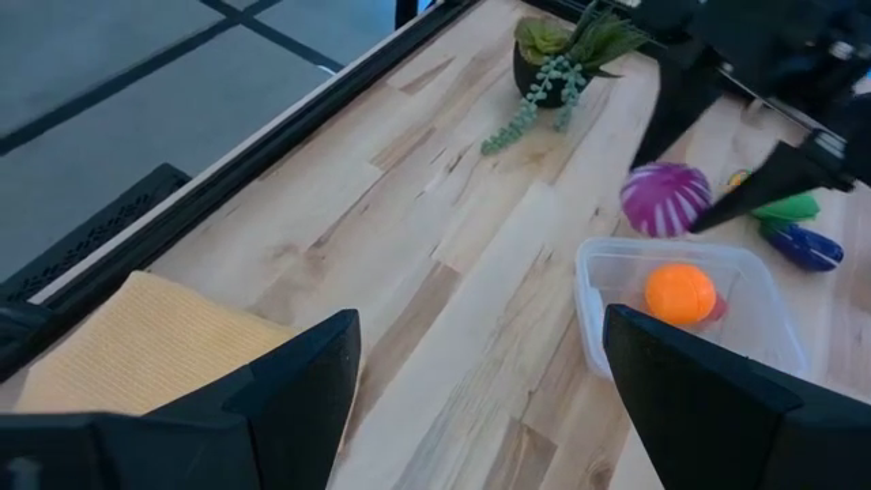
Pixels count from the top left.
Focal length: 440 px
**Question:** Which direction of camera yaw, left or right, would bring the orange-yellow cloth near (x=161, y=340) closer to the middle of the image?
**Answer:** left

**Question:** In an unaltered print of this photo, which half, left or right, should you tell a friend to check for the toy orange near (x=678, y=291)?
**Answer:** right

